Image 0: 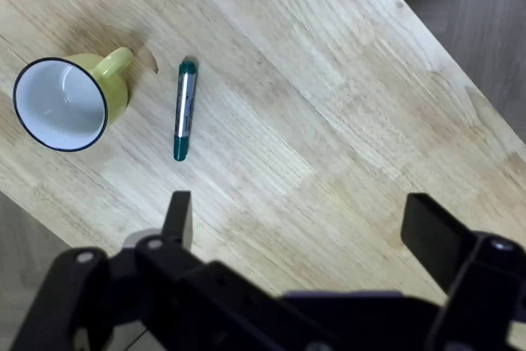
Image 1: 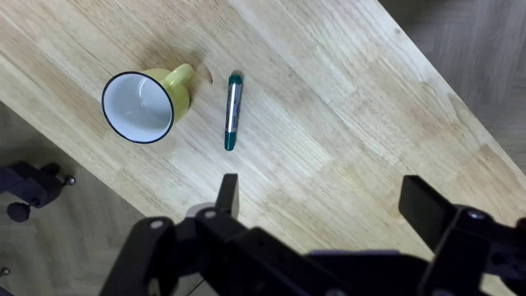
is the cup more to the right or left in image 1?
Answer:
left
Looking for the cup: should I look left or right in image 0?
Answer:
left
